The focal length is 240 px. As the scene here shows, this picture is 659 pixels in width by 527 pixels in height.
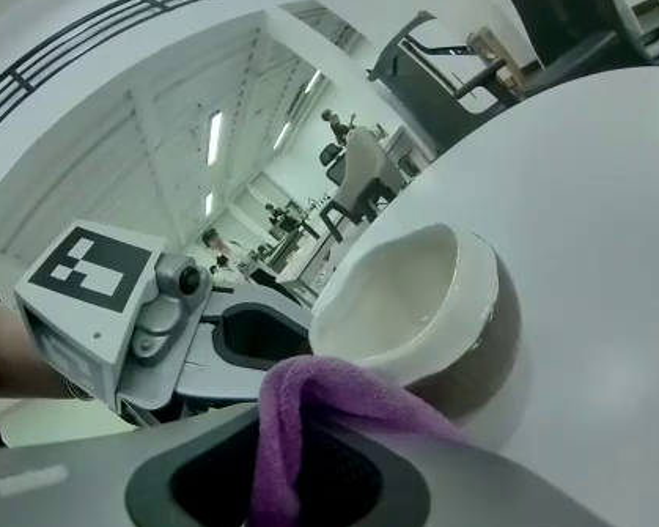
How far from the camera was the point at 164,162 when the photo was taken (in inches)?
109.67

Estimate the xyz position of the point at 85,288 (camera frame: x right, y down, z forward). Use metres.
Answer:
(-0.119, 0.010, 0.082)

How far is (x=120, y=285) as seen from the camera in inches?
3.79

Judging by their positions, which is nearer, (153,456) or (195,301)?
(153,456)

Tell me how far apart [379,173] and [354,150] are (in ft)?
1.029

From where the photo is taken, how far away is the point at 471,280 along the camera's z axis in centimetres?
8.1

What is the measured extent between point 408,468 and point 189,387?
0.108 metres

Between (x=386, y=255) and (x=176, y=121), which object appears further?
(x=176, y=121)

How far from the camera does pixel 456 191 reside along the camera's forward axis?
271 millimetres

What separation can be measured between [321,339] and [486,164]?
26.9 cm

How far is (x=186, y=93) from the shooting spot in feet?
7.320

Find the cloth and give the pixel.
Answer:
(310, 406)

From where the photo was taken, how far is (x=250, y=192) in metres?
4.545

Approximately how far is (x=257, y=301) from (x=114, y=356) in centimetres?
10.4

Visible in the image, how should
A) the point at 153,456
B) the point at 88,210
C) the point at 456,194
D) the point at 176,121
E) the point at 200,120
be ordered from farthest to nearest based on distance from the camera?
the point at 200,120 → the point at 176,121 → the point at 88,210 → the point at 456,194 → the point at 153,456

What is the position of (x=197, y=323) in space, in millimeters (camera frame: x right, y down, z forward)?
(-82, 37, 132)

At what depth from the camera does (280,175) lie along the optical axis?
4.892 metres

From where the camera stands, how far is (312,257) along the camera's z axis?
5.230ft
